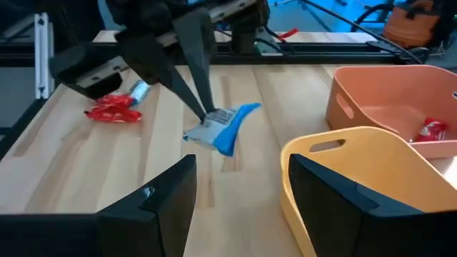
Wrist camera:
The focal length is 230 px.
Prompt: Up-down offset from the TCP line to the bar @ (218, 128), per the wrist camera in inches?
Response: up: 0.4

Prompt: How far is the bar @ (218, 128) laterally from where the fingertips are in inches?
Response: left: 0.6

